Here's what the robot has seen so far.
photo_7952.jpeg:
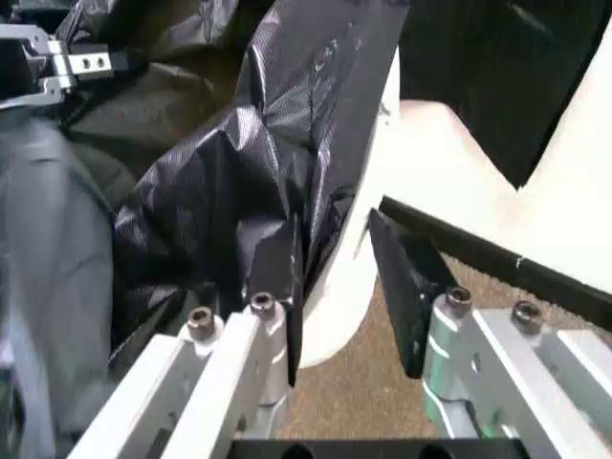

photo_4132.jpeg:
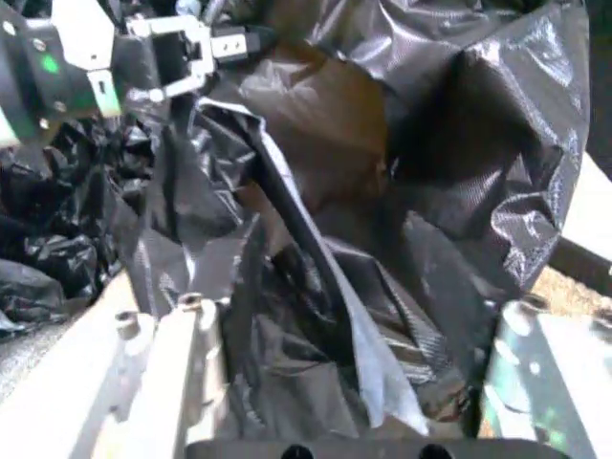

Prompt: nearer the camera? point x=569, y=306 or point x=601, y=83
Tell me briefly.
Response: Point x=601, y=83 is closest.

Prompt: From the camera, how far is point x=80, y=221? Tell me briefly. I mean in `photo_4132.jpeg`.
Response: 26.7 in from the camera.

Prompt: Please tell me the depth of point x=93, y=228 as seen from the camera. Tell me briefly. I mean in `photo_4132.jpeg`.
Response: Roughly 26.8 in.

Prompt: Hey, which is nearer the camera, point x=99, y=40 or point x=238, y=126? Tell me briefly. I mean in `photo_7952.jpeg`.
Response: I'd say point x=238, y=126.

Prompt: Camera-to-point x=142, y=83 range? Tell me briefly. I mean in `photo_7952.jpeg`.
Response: Roughly 10.2 in from the viewpoint.

